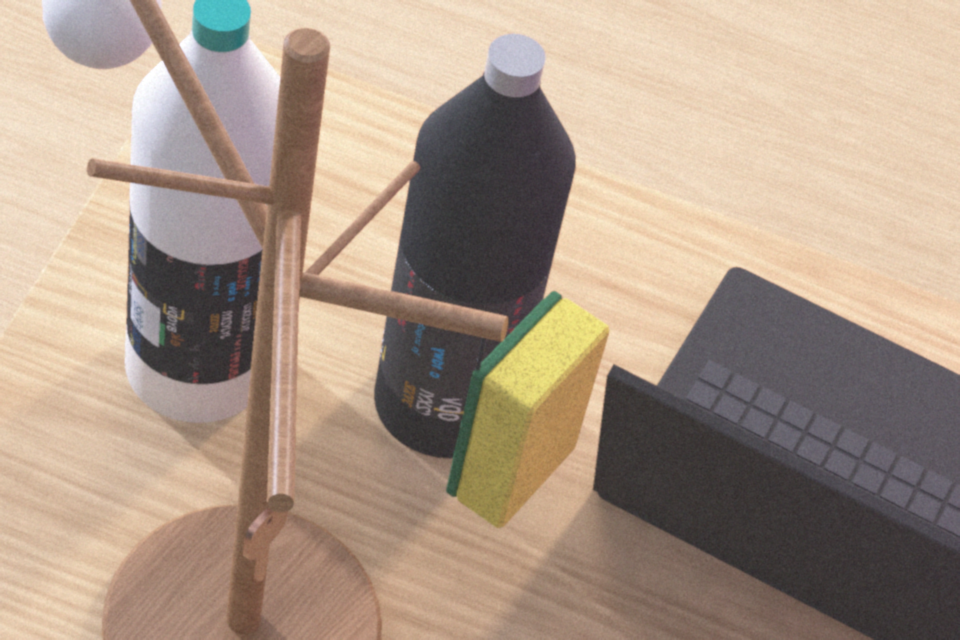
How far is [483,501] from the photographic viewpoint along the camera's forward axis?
120.5 cm

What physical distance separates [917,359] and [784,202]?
118.0cm

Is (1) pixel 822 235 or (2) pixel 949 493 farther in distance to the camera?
(1) pixel 822 235

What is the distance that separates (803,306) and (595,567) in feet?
0.801

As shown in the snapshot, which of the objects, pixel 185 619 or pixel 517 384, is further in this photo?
pixel 185 619

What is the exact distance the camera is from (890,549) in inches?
51.57

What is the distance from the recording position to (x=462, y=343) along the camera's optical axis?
1392 millimetres

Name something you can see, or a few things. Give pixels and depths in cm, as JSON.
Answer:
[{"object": "key", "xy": [262, 538], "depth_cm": 97.2}]

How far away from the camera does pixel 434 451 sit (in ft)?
4.857

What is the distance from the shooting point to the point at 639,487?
143.0cm

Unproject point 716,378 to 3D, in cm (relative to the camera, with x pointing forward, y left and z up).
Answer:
(153.3, -14.8, -3.7)

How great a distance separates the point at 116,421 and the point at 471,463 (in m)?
0.353

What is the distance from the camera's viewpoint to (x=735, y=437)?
129.0 centimetres

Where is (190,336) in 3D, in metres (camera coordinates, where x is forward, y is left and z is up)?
(1.408, 0.166, -0.009)

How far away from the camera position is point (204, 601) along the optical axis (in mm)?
1388

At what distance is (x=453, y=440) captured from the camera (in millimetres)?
1470

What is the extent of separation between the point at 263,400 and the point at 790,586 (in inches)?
15.62

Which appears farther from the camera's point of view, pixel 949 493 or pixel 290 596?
pixel 949 493
